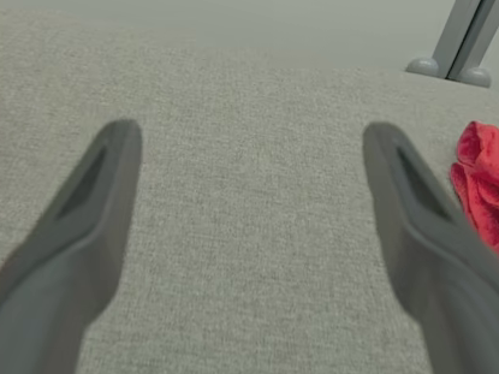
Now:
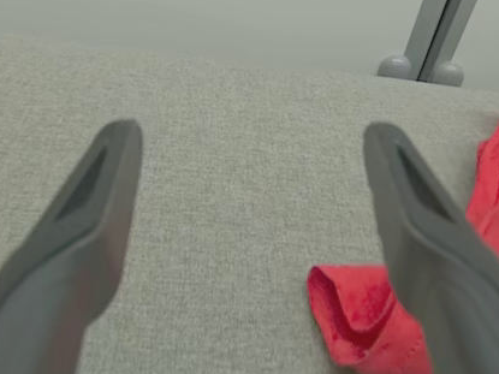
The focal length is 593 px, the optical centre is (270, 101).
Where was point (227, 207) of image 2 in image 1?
[256, 177]
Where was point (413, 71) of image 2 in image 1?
[441, 71]
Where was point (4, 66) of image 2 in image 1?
[53, 38]
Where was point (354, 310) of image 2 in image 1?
hidden
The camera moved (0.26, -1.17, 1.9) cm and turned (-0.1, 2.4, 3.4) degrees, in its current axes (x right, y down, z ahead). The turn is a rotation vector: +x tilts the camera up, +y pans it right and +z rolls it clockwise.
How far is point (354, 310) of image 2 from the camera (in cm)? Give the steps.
Match in image 1: hidden, so can't triangulate
Depth by eye: about 23.2 cm
